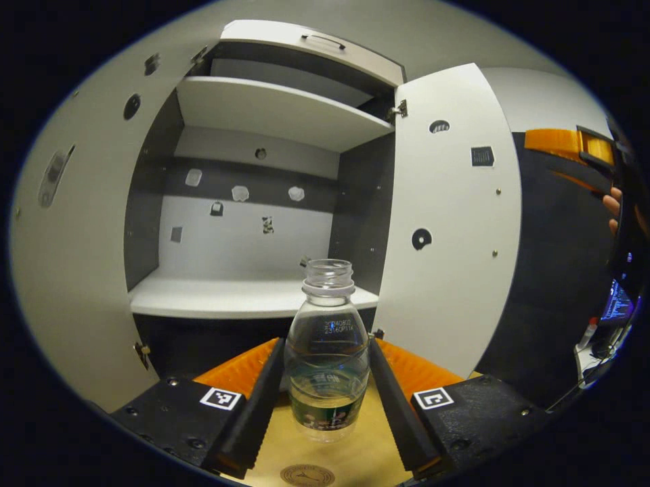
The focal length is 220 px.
The scene depth at pixel 330,408 is 102mm.
The bottle located at 328,352 has a depth from the camera of 107mm.
Comparing how far pixel 151,164 and pixel 349,93 are from the camera, the nearer is pixel 151,164.
